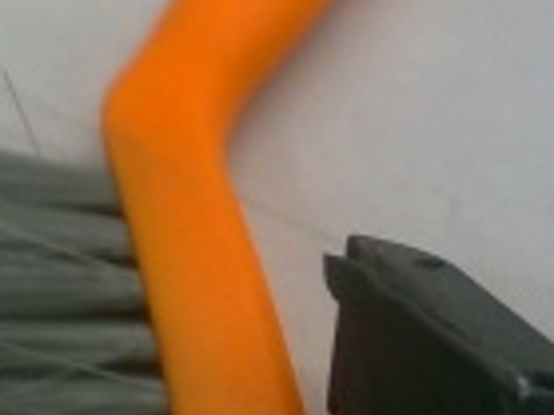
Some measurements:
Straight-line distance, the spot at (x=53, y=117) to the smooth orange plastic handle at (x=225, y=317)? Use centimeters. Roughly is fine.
about 6 cm

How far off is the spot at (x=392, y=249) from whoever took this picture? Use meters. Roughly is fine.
about 0.10 m

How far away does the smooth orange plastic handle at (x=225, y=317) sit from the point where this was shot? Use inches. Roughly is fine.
about 4 in

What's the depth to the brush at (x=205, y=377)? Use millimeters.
about 103 mm

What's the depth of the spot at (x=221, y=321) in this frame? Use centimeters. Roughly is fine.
about 11 cm

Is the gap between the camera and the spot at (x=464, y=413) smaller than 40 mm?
no

